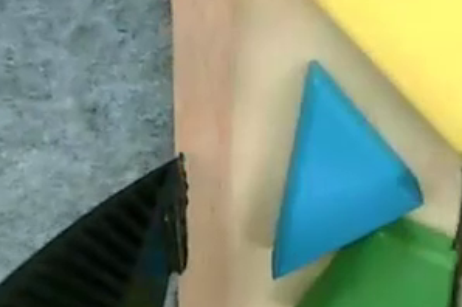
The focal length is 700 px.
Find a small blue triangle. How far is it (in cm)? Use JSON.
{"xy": [349, 185], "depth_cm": 12.5}
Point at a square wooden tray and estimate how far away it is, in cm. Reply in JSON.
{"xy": [248, 30], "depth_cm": 11.7}
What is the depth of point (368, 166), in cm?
12.3
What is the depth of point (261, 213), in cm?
13.9
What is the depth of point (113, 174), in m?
0.137
